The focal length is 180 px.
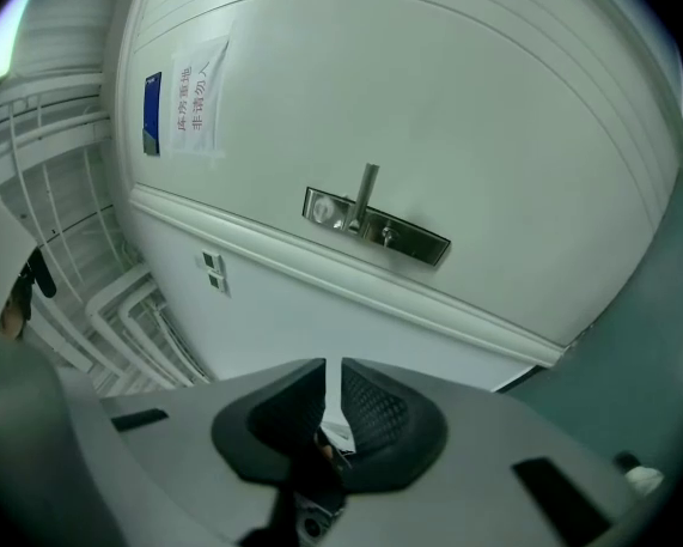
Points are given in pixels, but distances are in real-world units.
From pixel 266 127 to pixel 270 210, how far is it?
187mm

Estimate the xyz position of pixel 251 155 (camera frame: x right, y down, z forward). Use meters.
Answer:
(-0.200, -0.267, 0.337)

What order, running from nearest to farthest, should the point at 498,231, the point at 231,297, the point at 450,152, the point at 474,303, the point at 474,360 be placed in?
1. the point at 450,152
2. the point at 498,231
3. the point at 474,303
4. the point at 474,360
5. the point at 231,297

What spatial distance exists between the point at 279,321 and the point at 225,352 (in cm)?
86.3

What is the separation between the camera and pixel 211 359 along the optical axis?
4.747ft

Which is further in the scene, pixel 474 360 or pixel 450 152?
pixel 474 360

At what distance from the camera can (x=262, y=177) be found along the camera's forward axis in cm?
36.5

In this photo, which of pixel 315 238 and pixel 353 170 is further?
pixel 315 238

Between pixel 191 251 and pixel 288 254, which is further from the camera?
pixel 191 251

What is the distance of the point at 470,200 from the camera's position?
0.964ft

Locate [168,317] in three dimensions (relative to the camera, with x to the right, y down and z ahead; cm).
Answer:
(-155.6, 40.4, 121.7)

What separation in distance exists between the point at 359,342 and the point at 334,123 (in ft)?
2.058

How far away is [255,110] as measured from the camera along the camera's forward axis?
278 mm

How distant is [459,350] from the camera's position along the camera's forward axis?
521 mm

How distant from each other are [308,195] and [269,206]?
0.361 ft

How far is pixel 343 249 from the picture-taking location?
424 mm

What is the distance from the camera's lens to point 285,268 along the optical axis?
0.473m

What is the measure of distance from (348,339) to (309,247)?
0.363m

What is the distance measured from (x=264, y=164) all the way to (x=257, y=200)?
0.091 metres

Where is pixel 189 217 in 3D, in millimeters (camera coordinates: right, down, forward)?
(-493, -184, 467)

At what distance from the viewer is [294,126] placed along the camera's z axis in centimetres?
28.9

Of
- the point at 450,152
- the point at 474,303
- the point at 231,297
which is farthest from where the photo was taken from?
the point at 231,297

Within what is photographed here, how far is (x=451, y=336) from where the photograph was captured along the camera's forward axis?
1.625 feet
